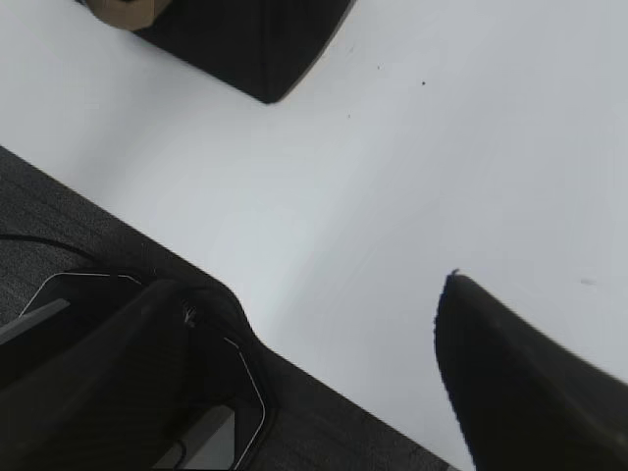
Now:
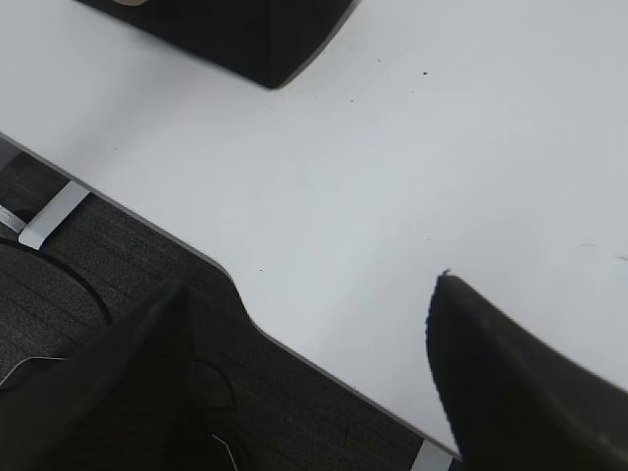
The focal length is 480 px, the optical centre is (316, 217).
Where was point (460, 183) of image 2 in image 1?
[451, 209]
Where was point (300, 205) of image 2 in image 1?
[303, 233]
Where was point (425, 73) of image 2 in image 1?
[423, 83]
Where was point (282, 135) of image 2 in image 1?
[283, 158]
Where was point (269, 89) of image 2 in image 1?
[267, 105]
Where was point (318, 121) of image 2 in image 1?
[318, 140]
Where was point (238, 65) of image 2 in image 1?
[237, 81]
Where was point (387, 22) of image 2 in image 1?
[388, 15]
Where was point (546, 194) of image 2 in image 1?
[529, 220]
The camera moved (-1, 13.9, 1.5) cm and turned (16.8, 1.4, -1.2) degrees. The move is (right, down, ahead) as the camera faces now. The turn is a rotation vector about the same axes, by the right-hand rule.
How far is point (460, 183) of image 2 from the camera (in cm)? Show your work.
Same point in image 1: (451, 209)
Lens distortion: small
Corrected for the turn = (451, 209) rotated by (-16.8, -1.4, 1.2) degrees = (442, 356)
Disparity in y = 356 − 183 = 173 px
Pixels from centre = 356 − 217 = 139 px
Depth = (focal length × move down − pixels from centre × move ahead) / disparity = (480 × 13.9 − 139 × 1.5) / 173 = (6672 − 208.5) / 173 = 6463.5 / 173 = 37.4 cm
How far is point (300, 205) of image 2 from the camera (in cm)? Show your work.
Same point in image 1: (303, 233)
Lens distortion: small
Corrected for the turn = (303, 233) rotated by (-16.8, -1.4, 1.2) degrees = (288, 379)
Disparity in y = 379 − 205 = 174 px
Pixels from centre = 379 − 217 = 162 px
Depth = (focal length × move down − pixels from centre × move ahead) / disparity = (480 × 13.9 − 162 × 1.5) / 174 = (6672 − 243) / 174 = 6429 / 174 = 36.9 cm
